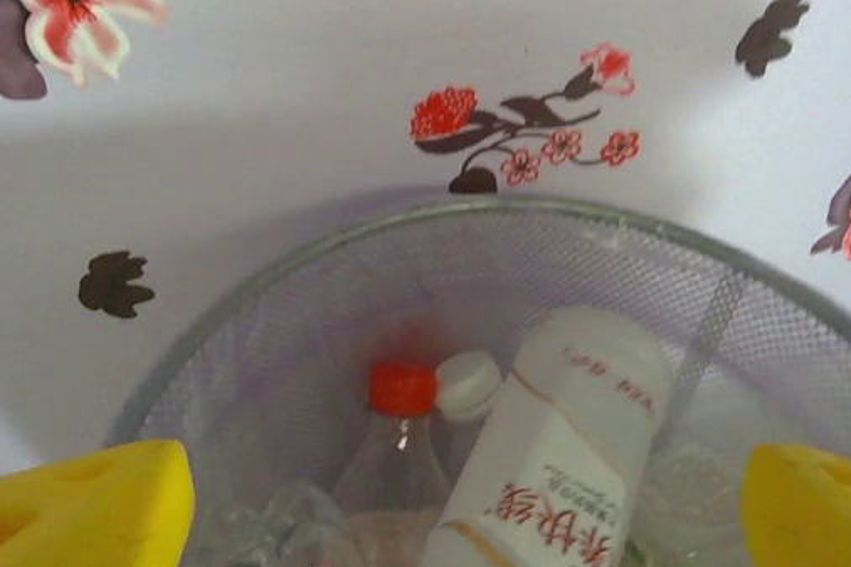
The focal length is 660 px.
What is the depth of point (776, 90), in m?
0.340
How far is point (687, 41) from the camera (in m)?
0.307
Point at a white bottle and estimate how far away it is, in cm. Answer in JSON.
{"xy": [567, 471], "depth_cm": 22.5}
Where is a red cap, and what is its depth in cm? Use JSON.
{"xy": [404, 387], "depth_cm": 30.2}
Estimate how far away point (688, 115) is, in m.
0.335
